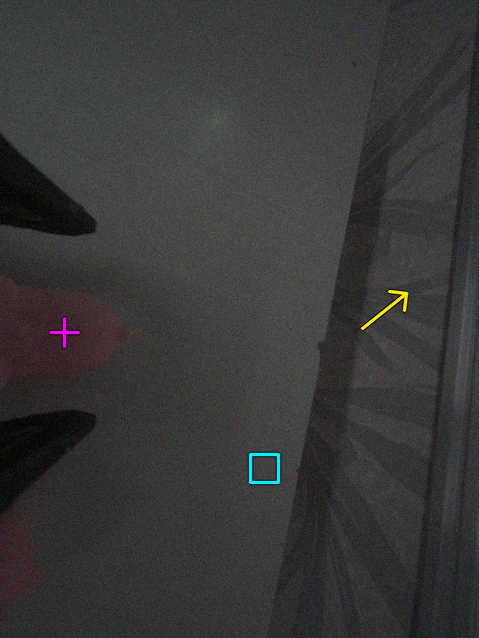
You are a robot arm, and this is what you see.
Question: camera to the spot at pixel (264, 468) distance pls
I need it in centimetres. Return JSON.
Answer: {"value_cm": 14.9}

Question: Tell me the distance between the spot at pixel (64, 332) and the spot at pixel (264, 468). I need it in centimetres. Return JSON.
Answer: {"value_cm": 12.0}

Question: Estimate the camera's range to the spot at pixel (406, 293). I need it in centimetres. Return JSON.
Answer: {"value_cm": 30.3}

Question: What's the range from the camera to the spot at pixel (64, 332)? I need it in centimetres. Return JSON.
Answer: {"value_cm": 8.3}

